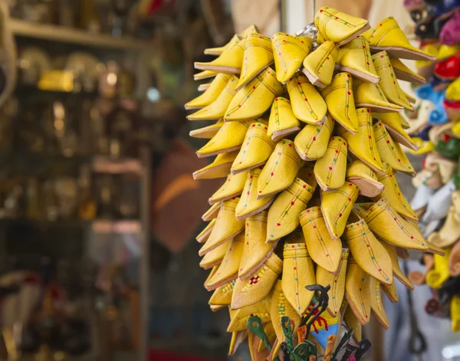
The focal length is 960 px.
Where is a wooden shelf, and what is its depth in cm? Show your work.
Location: (74, 35)
Edges: (10, 24), (149, 46)
Size in the image = sqrt((149 - 10)^2 + (46 - 24)^2) = 141 px
Real size ≈ 55.0 cm
Distance from the camera = focal length * real size / size in the image = 960 * 55.0 / 141 = 374.5 cm
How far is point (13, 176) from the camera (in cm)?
352.9
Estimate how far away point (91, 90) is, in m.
3.695
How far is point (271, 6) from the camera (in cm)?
247.9
